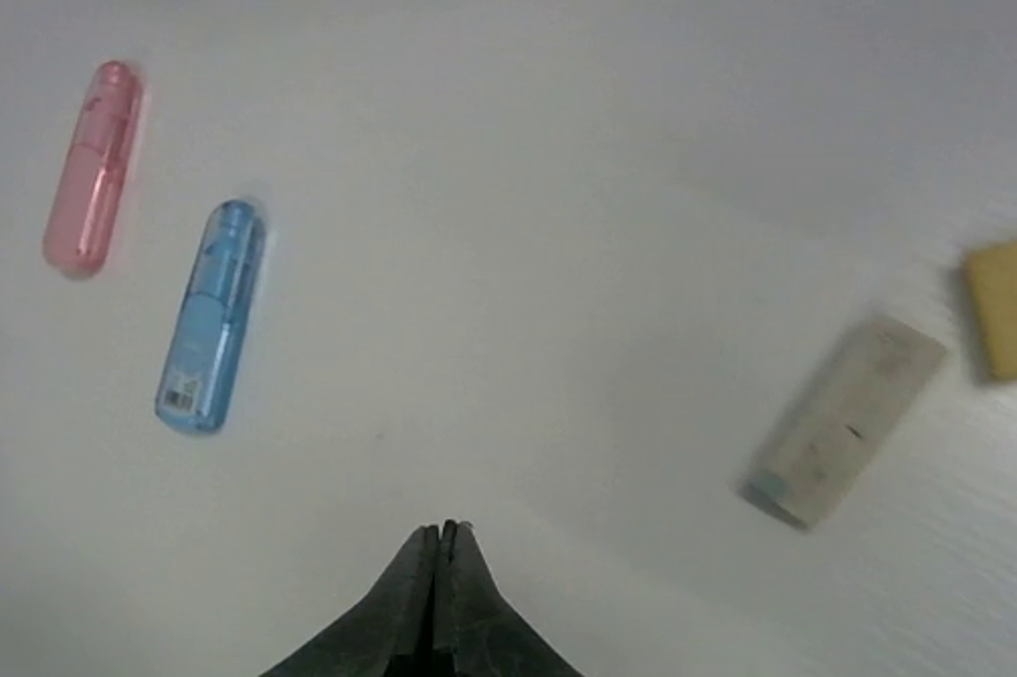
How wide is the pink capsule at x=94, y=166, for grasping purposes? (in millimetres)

Approximately 25 millimetres.

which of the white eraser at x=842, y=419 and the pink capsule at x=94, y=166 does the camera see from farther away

That's the pink capsule.

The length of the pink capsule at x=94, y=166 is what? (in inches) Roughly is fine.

About 3 inches, I think.

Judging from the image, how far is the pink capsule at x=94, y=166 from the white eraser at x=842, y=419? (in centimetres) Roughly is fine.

Somewhere around 29 centimetres.

